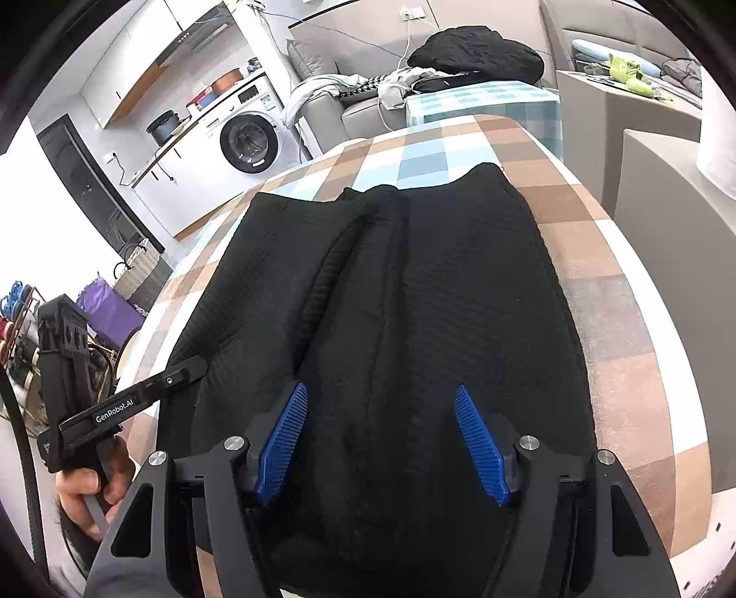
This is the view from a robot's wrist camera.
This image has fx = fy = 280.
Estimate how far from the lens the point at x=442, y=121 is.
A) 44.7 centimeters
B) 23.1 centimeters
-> A
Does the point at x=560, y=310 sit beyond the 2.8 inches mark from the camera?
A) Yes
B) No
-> A
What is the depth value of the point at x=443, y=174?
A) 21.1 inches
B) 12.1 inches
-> B
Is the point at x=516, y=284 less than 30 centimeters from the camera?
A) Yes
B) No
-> A
